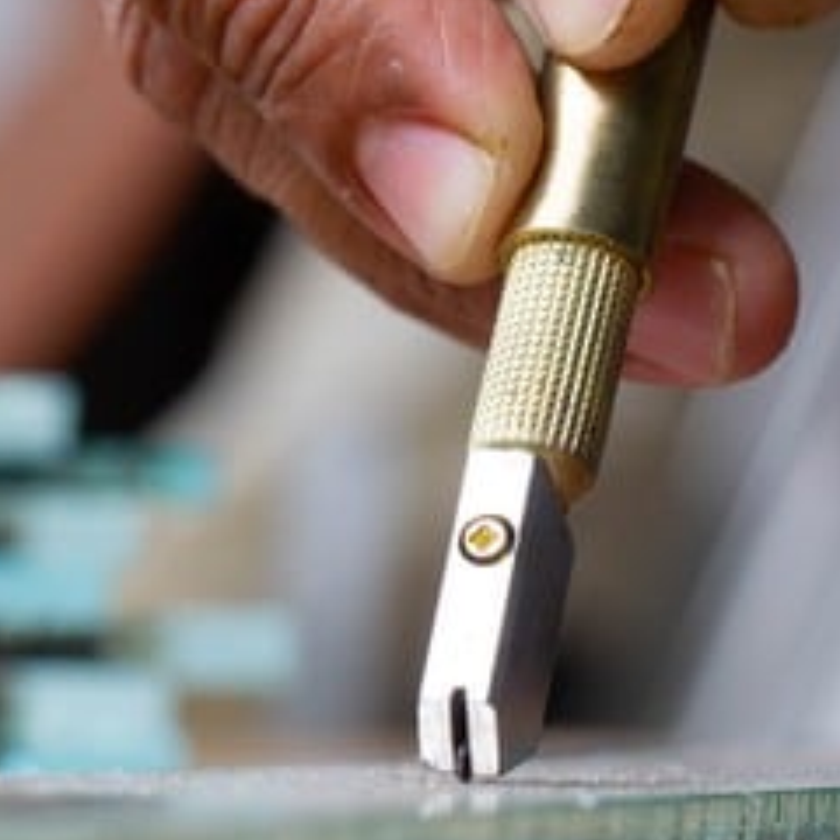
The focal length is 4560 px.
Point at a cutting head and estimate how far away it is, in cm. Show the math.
Pixel: (495, 617)
Edges: (467, 778), (523, 453)
Size in pixels = sqrt((523 - 467)**2 + (778 - 453)**2) = 330 px
Real size ~ 2.5 cm
Depth = focal length * real size / size in pixels = 4560 * 2.5 / 330 = 34.5 cm
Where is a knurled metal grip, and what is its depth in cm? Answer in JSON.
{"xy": [586, 253], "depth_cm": 37.2}
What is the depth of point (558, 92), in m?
0.380
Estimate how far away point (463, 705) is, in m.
0.347
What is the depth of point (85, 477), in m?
0.547
